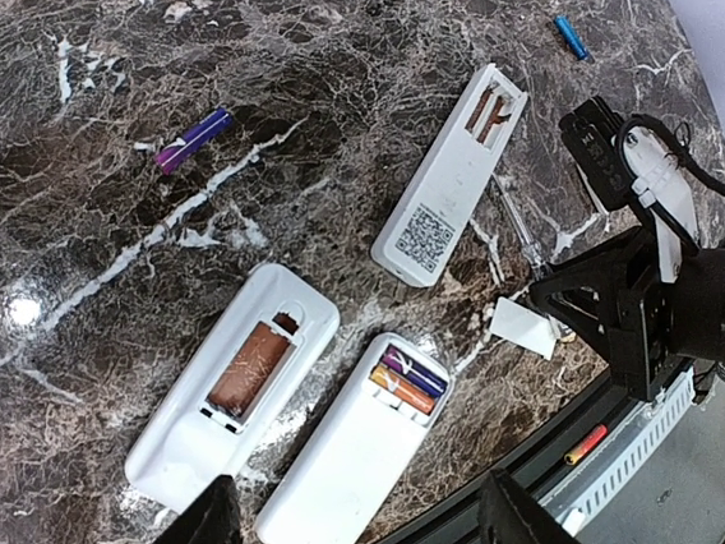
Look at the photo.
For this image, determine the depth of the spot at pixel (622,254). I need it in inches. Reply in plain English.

Relative to the camera, the spot at pixel (622,254) sits at a depth of 7.9 in.

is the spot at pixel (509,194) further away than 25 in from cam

No.

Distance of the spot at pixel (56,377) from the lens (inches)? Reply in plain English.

The estimated depth of the spot at pixel (56,377) from the camera is 6.8 in.

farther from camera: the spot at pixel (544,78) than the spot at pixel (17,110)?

Yes.

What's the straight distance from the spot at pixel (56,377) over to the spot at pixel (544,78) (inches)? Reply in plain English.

Going straight from the spot at pixel (56,377) to the spot at pixel (544,78) covers 14.7 in.

